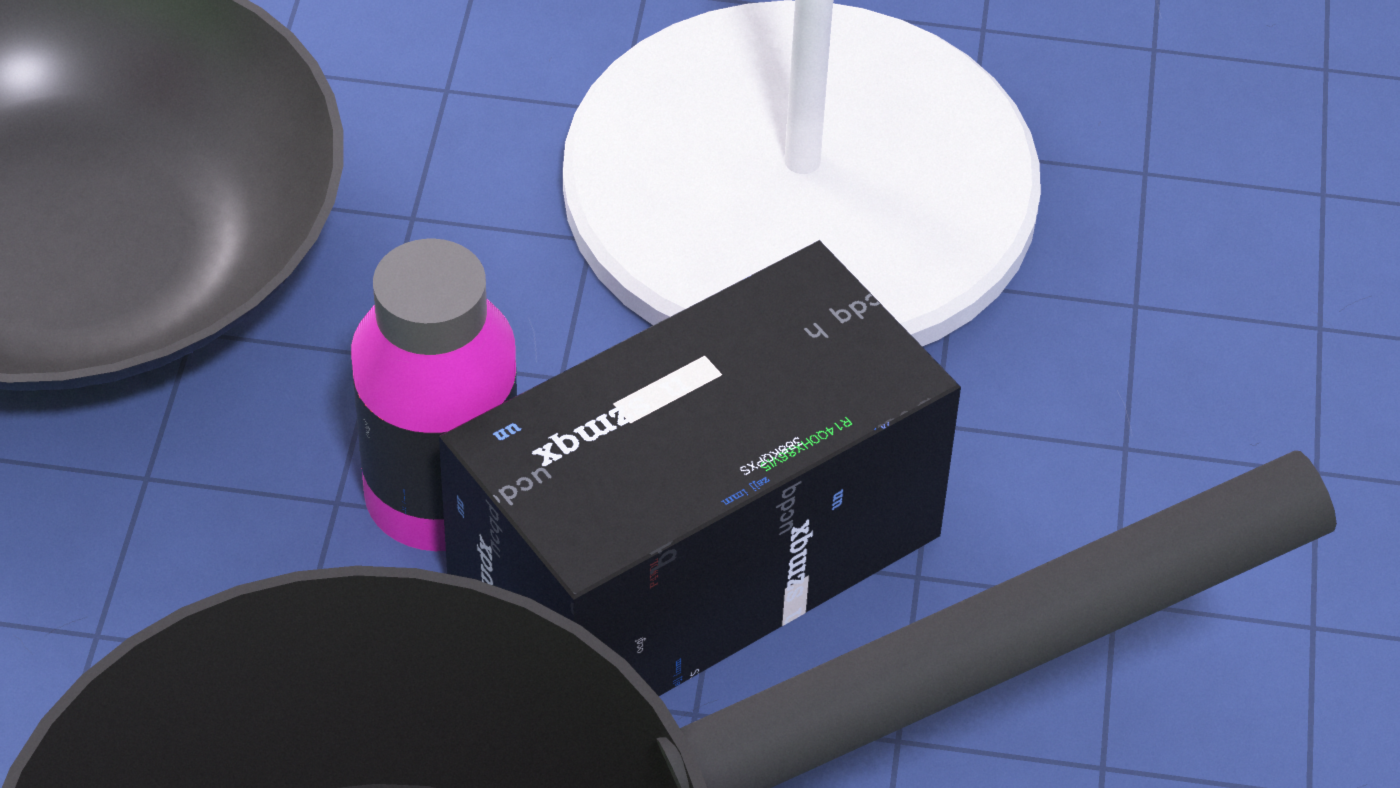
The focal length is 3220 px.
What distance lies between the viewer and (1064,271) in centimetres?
98.7

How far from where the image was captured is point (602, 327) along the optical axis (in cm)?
96.8

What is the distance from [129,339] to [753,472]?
0.215 m

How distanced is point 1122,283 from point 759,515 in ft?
0.617

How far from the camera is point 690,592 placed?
33.68 inches

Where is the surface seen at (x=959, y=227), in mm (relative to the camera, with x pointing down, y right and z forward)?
(-51, 79, 979)

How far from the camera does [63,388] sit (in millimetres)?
912

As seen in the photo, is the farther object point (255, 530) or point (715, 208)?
point (715, 208)

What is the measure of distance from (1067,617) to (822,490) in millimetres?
109

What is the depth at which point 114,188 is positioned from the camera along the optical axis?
0.994 m

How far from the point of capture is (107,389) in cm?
94.8

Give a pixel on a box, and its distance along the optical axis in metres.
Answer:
[710,469], 0.848 metres

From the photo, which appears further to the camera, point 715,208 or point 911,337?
point 715,208

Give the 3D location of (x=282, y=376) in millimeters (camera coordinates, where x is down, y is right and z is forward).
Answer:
(-5, -123, 953)

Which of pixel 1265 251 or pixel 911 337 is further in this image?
pixel 1265 251

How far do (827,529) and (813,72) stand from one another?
154 mm

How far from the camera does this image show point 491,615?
795mm

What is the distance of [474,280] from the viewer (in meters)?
0.858
